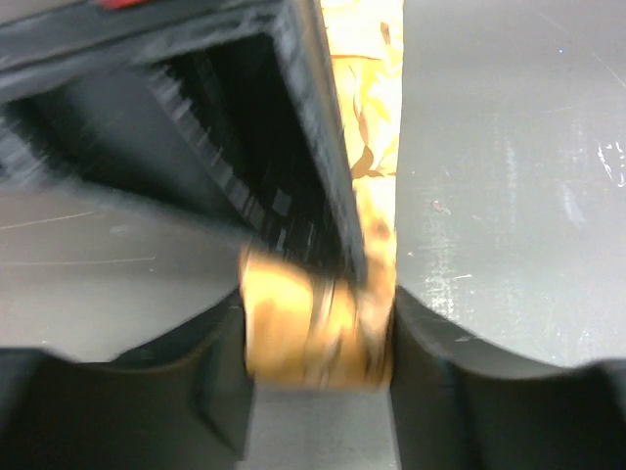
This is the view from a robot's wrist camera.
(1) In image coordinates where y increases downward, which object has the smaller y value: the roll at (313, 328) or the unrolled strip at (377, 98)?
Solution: The unrolled strip
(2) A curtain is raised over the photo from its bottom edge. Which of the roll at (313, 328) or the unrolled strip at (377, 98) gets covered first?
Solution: The roll
